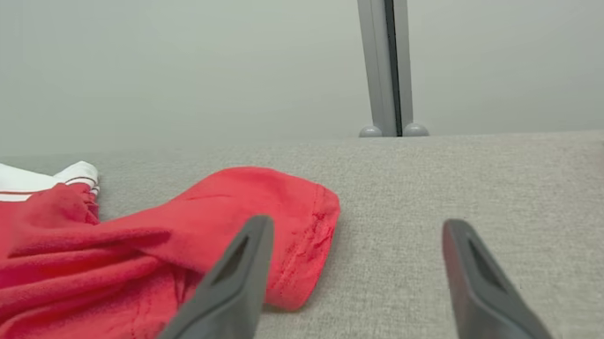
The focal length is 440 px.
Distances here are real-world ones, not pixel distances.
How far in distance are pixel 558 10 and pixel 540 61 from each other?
0.210 feet

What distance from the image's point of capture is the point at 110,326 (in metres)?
0.180

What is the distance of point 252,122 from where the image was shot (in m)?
0.719

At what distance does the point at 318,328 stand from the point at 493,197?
138 millimetres

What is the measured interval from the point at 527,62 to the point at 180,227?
52.0cm

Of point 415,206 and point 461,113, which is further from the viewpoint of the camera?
point 461,113

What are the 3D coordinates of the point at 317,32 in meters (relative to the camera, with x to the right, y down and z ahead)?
(0.022, -0.190, 0.612)

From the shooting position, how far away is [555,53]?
528 mm

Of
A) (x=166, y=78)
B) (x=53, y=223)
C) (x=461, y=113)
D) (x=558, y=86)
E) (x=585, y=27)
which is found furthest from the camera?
(x=166, y=78)

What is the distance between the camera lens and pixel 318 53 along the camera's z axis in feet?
2.058

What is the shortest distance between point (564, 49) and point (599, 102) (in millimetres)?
91

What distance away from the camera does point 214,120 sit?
0.740 meters

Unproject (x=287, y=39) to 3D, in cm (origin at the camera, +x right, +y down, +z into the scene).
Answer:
(-2.0, -18.4, 63.1)

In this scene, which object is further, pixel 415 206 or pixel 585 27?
pixel 585 27

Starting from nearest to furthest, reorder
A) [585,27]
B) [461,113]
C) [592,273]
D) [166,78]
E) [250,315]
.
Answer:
1. [250,315]
2. [592,273]
3. [585,27]
4. [461,113]
5. [166,78]

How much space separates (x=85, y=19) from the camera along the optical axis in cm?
71.7

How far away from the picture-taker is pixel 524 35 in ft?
1.742

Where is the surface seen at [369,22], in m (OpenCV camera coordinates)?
(0.091, -0.198, 0.589)

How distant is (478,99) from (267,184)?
1.472 feet

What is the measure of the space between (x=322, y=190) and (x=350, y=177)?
0.069 meters

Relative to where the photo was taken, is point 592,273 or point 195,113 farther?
point 195,113

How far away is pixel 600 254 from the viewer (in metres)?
0.192

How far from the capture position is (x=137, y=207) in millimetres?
325
